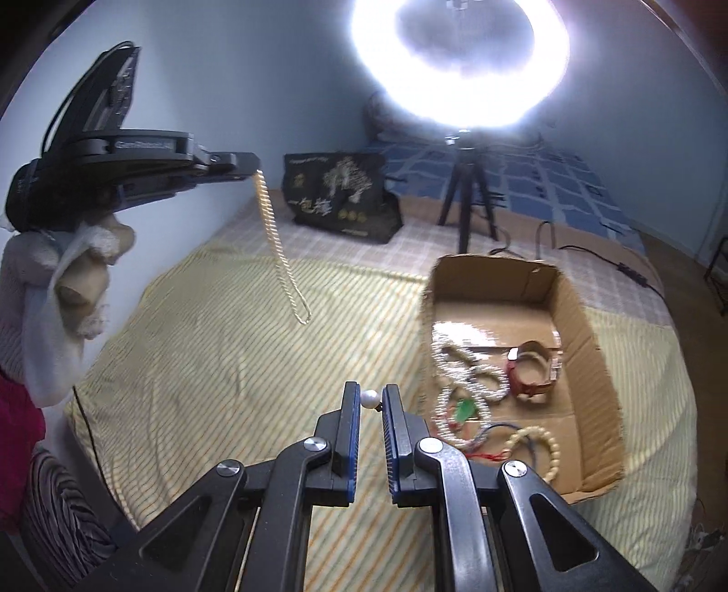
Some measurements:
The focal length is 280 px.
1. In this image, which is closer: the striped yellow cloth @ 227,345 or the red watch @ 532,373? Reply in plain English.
Of the two, the striped yellow cloth @ 227,345 and the red watch @ 532,373, the one nearest the camera is the red watch.
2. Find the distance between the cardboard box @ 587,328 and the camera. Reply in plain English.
Relative to the camera, the cardboard box @ 587,328 sits at a depth of 221 mm.
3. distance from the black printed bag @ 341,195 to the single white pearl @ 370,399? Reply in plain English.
The real-world distance between the black printed bag @ 341,195 and the single white pearl @ 370,399 is approximately 396 mm.
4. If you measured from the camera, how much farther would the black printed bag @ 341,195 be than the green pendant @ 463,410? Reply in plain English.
Taking the green pendant @ 463,410 as the reference, the black printed bag @ 341,195 is farther away by 201 mm.
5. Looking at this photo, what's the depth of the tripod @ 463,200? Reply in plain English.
Looking through the camera, the tripod @ 463,200 is about 361 mm away.
